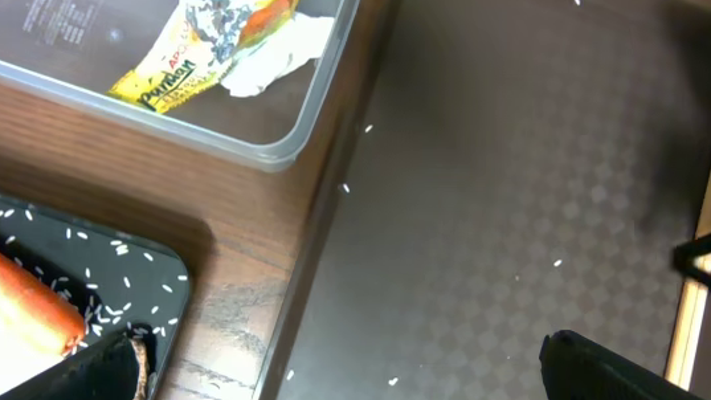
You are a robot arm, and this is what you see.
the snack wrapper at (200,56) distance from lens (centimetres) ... 26
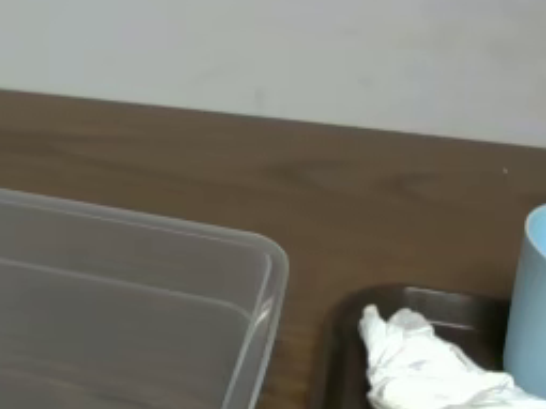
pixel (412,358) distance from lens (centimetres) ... 32
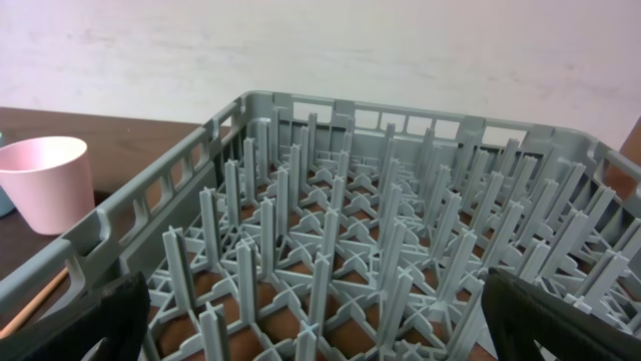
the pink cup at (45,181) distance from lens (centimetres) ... 30
